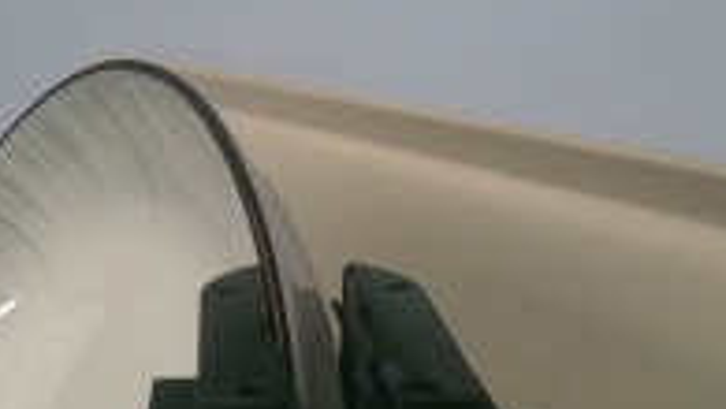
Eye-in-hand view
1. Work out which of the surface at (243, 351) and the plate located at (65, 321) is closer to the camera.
surface at (243, 351)
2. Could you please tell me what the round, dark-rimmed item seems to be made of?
It seems to be made of glazed ceramic.
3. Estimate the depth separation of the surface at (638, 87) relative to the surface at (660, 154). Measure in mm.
31
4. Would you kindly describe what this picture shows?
A pale, glossy dish with a dark rim is held upright between two dark gripper fingers, with a beige surface and a plain bluish-grey area behind it.
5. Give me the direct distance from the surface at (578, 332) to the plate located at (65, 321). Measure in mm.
116
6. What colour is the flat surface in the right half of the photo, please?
Beige or light tan.
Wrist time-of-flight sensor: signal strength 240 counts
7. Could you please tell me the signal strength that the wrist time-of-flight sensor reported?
240 counts.
